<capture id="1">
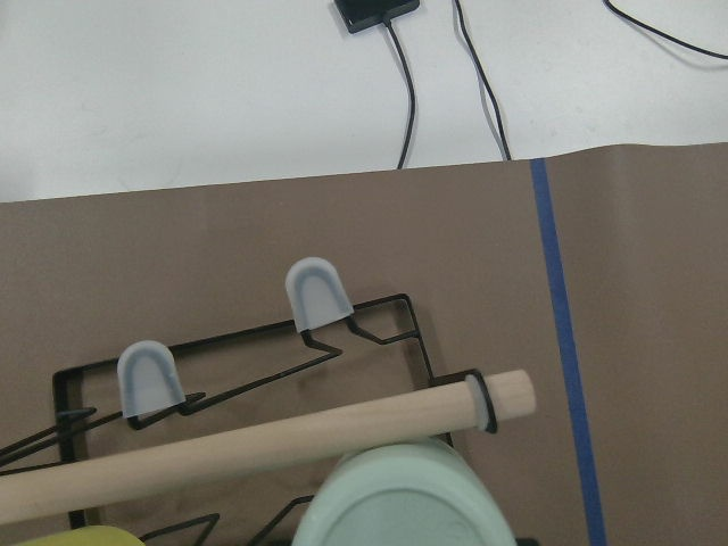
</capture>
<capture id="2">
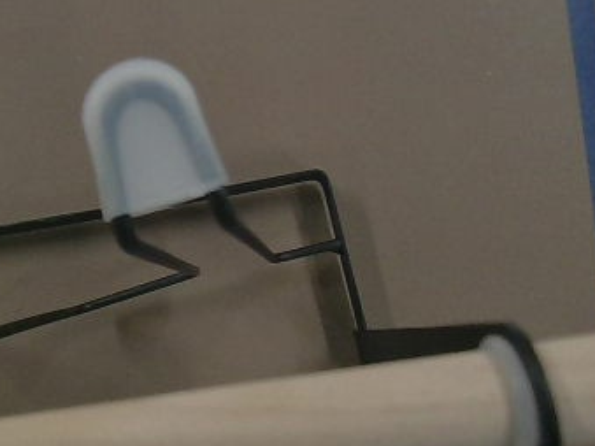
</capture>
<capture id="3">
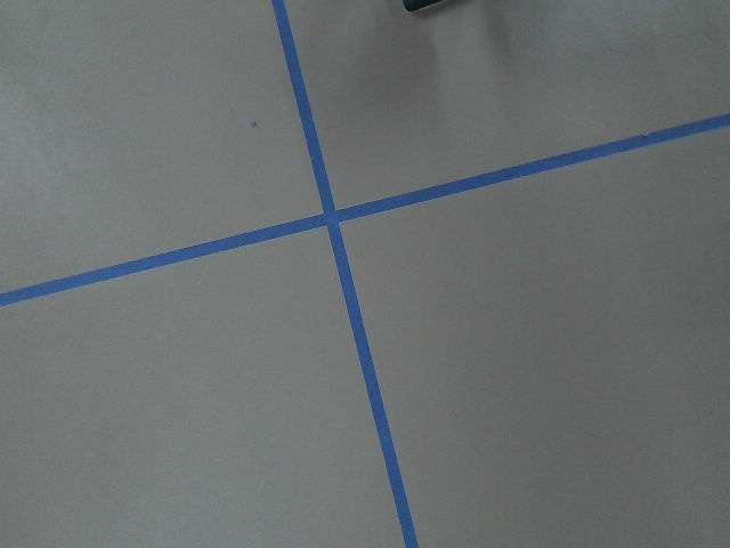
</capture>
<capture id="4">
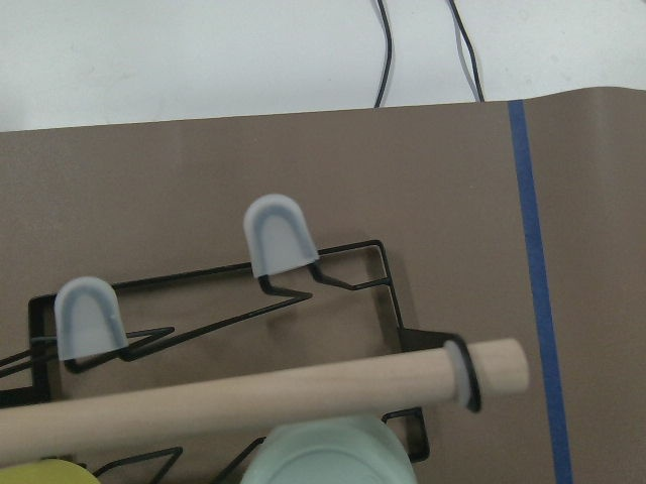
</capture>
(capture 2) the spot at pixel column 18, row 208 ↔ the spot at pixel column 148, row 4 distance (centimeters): 8.9
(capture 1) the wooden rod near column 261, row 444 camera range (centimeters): 15.6
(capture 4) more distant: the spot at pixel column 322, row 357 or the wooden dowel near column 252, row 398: spot at pixel column 322, row 357
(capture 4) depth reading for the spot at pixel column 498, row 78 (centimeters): 42.8
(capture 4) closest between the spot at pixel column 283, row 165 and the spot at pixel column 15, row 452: spot at pixel column 15, row 452
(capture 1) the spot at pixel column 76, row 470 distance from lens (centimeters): 15.8
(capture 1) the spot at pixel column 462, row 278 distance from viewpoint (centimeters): 34.7
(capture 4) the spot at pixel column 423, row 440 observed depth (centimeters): 28.2
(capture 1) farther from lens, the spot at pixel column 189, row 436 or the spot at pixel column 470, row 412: spot at pixel column 189, row 436
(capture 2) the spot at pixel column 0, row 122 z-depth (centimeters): 28.8
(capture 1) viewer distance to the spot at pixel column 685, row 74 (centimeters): 48.9
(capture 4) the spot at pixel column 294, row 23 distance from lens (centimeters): 44.5
